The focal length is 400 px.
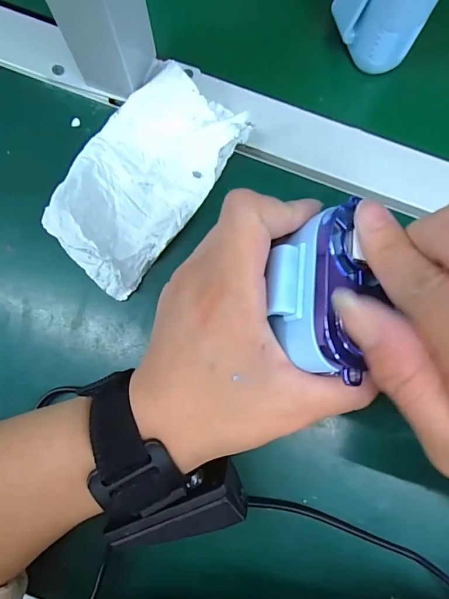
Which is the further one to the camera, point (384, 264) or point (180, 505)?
point (180, 505)

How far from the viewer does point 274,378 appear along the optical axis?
155 mm

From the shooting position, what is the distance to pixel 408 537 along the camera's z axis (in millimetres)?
231

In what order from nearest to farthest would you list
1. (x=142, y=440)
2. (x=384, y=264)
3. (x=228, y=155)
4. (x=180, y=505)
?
(x=384, y=264) → (x=142, y=440) → (x=180, y=505) → (x=228, y=155)

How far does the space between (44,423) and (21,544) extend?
1.94 inches

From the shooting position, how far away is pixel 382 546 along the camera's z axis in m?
0.233

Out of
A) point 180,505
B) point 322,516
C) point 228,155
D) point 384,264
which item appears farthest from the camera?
point 228,155

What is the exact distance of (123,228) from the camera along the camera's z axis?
254mm

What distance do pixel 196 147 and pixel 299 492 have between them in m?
0.225

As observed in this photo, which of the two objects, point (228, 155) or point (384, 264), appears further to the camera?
point (228, 155)

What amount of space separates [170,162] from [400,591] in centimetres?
29.5

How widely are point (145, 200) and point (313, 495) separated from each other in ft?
0.690

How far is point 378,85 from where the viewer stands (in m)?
0.484

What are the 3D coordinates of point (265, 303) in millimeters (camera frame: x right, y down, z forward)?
(16, 1, 154)

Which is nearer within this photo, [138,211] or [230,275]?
[230,275]

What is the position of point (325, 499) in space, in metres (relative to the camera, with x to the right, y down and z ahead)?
(0.060, 0.119, 0.237)

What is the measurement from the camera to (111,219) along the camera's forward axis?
9.93 inches

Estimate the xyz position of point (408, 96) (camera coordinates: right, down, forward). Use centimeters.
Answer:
(22.3, -24.5, 48.0)

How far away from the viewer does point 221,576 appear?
23.1cm

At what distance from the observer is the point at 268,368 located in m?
0.153

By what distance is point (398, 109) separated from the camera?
0.489 meters

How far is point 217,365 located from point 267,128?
0.188 metres

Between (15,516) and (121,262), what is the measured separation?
0.140 metres
